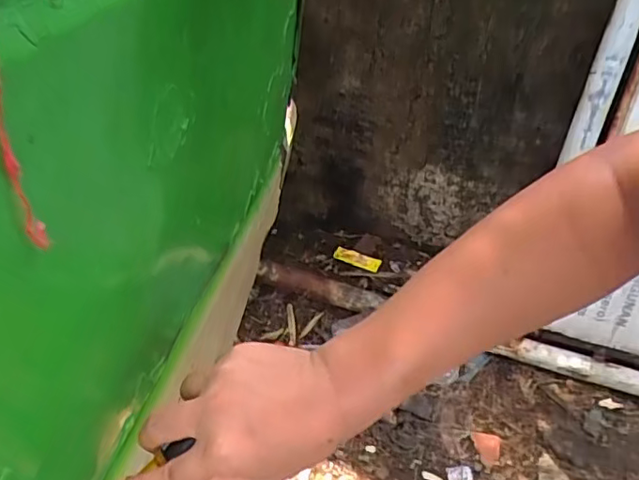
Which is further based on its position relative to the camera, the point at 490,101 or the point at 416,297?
the point at 490,101

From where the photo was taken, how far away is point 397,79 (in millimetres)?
1335

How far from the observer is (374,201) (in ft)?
4.925

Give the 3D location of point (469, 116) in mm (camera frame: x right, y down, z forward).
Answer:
(346, -285, 1331)

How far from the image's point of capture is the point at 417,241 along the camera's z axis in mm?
1550

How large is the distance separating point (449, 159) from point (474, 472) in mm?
712

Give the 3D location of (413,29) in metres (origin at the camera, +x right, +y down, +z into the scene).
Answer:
(0.203, -0.454, 1.247)

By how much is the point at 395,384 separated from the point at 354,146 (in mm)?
1175

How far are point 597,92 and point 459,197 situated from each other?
0.427 metres

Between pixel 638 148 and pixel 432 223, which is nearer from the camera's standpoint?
pixel 638 148

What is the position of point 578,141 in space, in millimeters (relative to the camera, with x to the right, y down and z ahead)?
(511, -194, 1142)

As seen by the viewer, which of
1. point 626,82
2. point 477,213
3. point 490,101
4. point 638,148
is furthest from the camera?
point 477,213

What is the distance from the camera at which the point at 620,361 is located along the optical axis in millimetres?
1263

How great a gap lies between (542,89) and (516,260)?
111.9cm

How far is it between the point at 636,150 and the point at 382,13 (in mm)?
1039

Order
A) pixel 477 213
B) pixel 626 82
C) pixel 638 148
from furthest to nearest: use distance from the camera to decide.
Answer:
pixel 477 213 > pixel 626 82 > pixel 638 148

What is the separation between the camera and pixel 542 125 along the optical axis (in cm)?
134.3

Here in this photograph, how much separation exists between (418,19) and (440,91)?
0.172m

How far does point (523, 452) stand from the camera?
1.166 m

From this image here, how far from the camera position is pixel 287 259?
1.525m

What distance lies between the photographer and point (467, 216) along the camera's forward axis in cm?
148.8

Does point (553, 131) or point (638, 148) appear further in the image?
point (553, 131)

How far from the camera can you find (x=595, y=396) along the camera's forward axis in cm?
128.3
